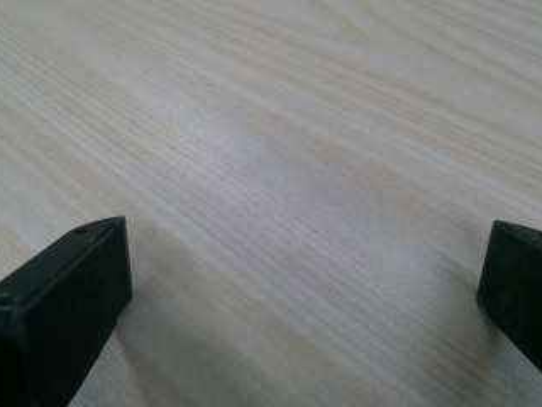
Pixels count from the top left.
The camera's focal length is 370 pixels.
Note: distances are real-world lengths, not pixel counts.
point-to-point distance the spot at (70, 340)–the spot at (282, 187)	7.0 centimeters.
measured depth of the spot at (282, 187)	11.3 centimeters.
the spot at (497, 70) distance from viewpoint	13.7 centimeters.
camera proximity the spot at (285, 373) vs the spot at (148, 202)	The spot at (285, 373).
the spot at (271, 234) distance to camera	10.6 centimeters.
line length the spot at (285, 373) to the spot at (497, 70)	13.0 centimeters.
